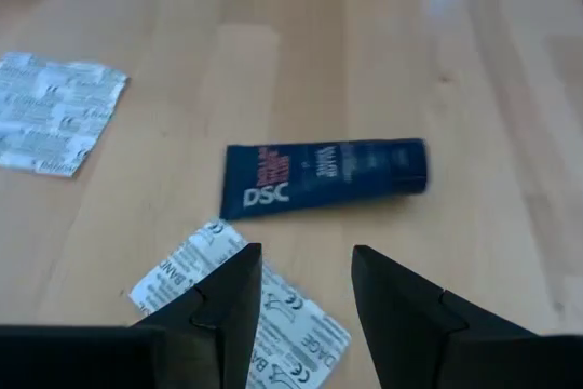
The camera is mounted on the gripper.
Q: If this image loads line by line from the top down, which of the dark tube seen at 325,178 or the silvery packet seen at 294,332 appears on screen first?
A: the dark tube
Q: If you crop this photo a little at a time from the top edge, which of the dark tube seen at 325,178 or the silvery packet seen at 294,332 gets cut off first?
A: the dark tube
